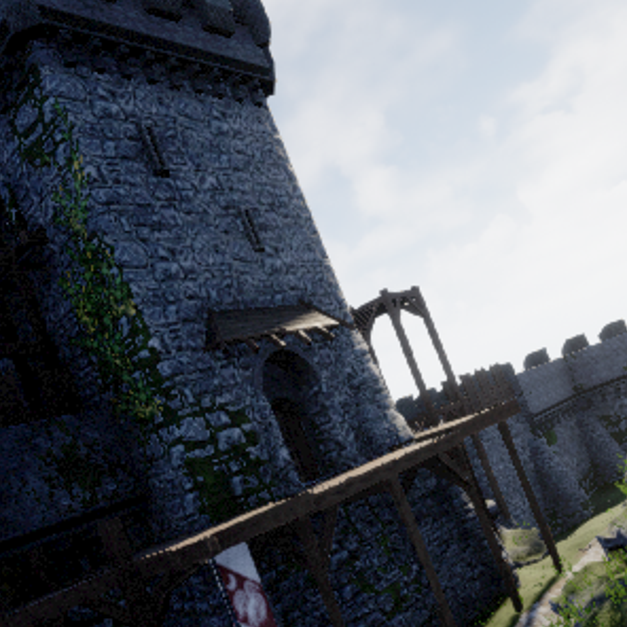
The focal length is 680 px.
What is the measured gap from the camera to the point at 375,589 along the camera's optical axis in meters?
18.5

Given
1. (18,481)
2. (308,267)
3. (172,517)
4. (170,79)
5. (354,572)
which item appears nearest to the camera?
(18,481)

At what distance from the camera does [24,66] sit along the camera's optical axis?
19128 mm

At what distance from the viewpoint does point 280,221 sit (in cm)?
2411

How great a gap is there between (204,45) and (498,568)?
1918 cm

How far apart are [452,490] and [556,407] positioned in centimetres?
2327

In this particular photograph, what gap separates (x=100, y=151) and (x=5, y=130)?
137 inches

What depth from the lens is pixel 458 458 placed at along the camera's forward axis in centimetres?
2101

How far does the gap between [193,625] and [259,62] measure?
775 inches

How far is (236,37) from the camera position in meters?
25.8

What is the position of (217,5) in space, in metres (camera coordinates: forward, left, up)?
(24.66, 3.44, 10.00)

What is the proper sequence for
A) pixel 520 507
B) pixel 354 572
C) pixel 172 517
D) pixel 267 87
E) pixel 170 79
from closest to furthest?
pixel 172 517
pixel 354 572
pixel 170 79
pixel 267 87
pixel 520 507

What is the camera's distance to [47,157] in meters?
18.8

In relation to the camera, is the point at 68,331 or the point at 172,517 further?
the point at 68,331

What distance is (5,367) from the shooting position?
2137 centimetres

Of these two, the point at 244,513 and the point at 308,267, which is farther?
the point at 308,267

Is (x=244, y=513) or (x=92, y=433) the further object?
(x=92, y=433)

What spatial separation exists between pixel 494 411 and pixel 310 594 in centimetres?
993

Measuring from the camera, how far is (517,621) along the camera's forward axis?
1944 cm

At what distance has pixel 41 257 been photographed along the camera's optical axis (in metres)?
19.4

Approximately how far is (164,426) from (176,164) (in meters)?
8.44

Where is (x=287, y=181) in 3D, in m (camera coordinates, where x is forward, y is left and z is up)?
(25.46, 1.13, 4.49)

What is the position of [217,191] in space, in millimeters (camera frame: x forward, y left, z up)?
(22129, 3162, 3676)
